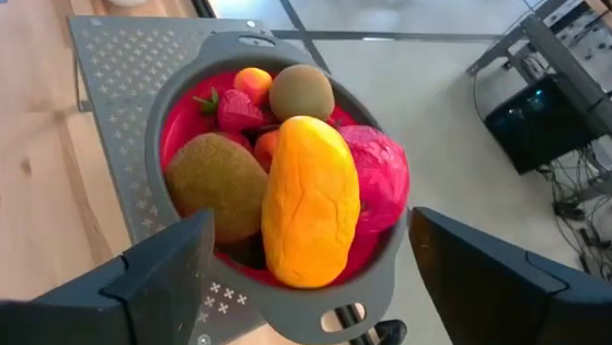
Query: What distance separates the spot at pixel (516, 67) from the camera? Give it in m.
Result: 2.64
Query: Please tell me the depth of the spot at pixel (520, 31) as seen from the camera. Give it in m.
Result: 2.44
Query: Compare the spot at pixel (193, 15) with the spot at pixel (394, 53): which one is closer to the camera?
Result: spot at pixel (193, 15)
Query: Which sits further from the lens, the spot at pixel (308, 274) or the spot at pixel (504, 6)?
Result: spot at pixel (504, 6)
Query: What is the distance between the spot at pixel (516, 67) and the spot at pixel (533, 20), measured point to point? Give it in m.
Result: 0.37
Query: Depth to the spot at pixel (533, 20), please. Give it in m.
Result: 2.35
